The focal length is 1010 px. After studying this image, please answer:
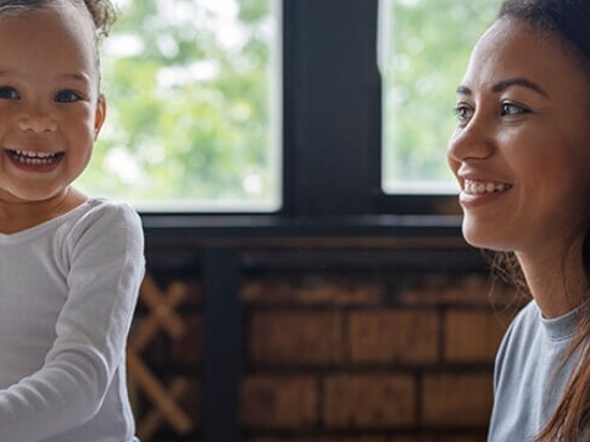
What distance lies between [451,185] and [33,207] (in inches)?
70.0

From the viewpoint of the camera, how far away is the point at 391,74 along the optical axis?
264 centimetres

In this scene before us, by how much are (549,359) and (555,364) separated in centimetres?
2

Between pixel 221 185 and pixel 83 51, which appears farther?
pixel 221 185

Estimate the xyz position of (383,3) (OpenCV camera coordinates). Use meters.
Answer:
(0.23, -0.56, 2.63)

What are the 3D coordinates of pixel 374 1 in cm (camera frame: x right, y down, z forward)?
(20, -56, 261)

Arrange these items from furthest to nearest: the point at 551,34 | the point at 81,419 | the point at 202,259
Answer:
1. the point at 202,259
2. the point at 551,34
3. the point at 81,419

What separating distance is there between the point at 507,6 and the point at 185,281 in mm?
1542

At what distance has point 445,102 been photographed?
2606 millimetres

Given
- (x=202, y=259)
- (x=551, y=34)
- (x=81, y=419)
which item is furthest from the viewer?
(x=202, y=259)

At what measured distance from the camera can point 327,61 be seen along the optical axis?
259cm

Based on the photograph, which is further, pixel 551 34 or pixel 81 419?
pixel 551 34

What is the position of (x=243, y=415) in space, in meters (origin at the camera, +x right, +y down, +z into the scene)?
(-0.13, 0.50, 2.58)

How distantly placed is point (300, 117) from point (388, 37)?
0.31 meters

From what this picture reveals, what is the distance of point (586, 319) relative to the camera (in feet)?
3.53

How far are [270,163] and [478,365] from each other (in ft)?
2.47

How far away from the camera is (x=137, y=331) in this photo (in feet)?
8.26

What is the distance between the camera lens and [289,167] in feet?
8.64

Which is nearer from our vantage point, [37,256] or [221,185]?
[37,256]

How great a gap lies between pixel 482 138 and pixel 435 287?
1555mm

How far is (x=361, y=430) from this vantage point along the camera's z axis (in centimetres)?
260

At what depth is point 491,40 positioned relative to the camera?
1.13 m

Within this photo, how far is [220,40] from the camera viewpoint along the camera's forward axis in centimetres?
257
